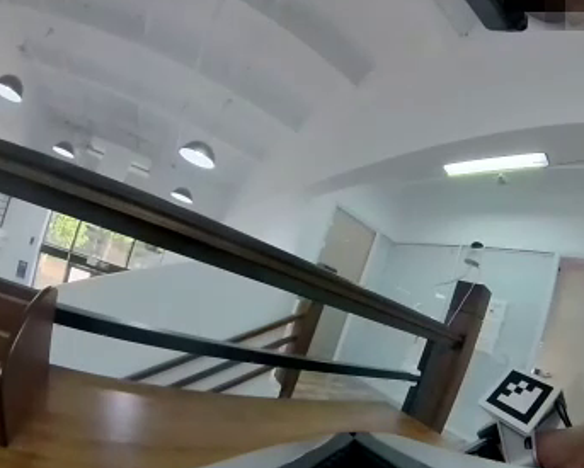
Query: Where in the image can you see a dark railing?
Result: (196, 232)
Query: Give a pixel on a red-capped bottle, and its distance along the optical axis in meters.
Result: I'd need a view that shows the red-capped bottle, and this one doesn't.
